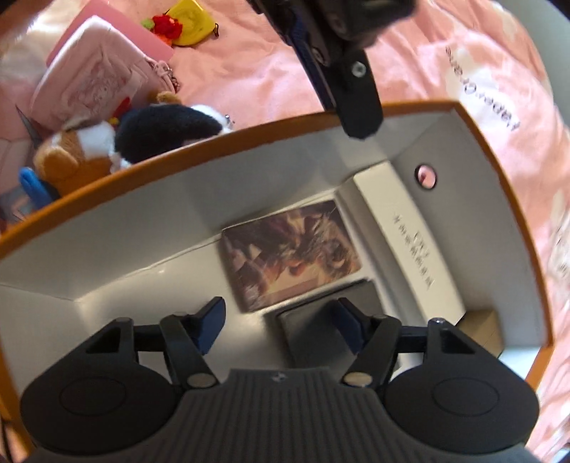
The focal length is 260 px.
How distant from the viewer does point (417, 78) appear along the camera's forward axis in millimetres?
227

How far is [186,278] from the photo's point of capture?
149 mm

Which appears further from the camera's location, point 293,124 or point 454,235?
point 454,235

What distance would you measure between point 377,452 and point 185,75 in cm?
23.8

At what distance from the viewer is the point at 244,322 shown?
14.7 centimetres

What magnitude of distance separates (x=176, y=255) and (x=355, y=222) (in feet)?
0.37

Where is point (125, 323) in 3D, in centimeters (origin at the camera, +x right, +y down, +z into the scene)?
(-5.3, 2.8, 7.8)

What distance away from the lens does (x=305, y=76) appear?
0.18 meters

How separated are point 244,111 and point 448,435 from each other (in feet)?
0.65

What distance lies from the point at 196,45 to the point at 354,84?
0.18 metres

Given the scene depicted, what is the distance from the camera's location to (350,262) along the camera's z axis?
0.16 meters

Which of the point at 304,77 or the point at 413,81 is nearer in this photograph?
the point at 304,77

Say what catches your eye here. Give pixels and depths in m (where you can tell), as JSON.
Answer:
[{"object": "box", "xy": [502, 179]}, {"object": "red knitted flower", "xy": [167, 26], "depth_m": 0.163}, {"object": "picture-printed pack", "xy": [292, 256]}, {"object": "pink pouch", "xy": [89, 85]}, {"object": "white case", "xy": [409, 238]}]

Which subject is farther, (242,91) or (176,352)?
(242,91)

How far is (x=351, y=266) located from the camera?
157 mm

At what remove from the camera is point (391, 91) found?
204mm

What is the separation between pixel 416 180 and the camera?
17.9 cm

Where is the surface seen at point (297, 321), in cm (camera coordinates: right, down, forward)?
(0.9, 4.3, 14.1)
